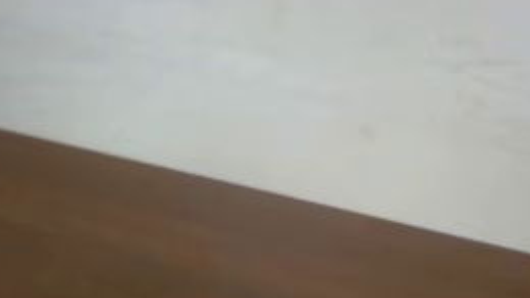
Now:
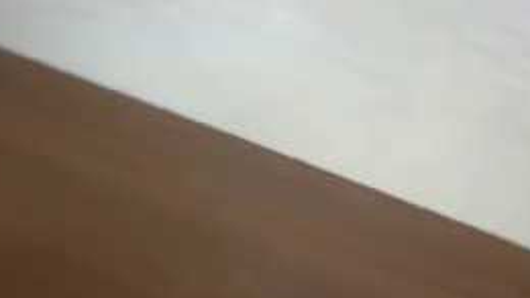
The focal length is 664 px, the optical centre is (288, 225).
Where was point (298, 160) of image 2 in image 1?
[280, 194]
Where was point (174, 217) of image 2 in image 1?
[163, 269]
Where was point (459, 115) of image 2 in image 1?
[430, 130]
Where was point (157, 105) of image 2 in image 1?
[135, 158]
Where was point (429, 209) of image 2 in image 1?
[414, 225]
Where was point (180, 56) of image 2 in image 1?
[150, 108]
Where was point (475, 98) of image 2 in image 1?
[444, 112]
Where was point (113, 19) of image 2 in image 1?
[80, 81]
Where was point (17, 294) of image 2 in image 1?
out of view
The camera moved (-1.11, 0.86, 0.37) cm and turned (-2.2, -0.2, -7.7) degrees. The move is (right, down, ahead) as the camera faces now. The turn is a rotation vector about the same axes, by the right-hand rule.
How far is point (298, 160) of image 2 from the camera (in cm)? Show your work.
Same point in image 1: (280, 194)
Lens distortion: small
Corrected for the turn = (280, 194) rotated by (2.2, 0.2, 7.7) degrees = (288, 168)
Parallax in x = 288 - 298 = -10 px
Pixels from centre = 288 - 288 = 0 px
Depth = (focal length * move right - pixels from centre * move ahead) / parallax = (664 * (-1.11) - 0 * 0.37) / (-10) = (-737.04 - 0) / (-10) = -737.04 / (-10) = 73.7 cm
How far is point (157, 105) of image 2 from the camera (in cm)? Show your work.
Same point in image 1: (135, 158)
Lens distortion: small
Corrected for the turn = (135, 158) rotated by (2.2, 0.2, 7.7) degrees = (149, 112)
Parallax in x = 149 - 157 = -8 px, too small to triangulate
Depth: about 74.7 cm
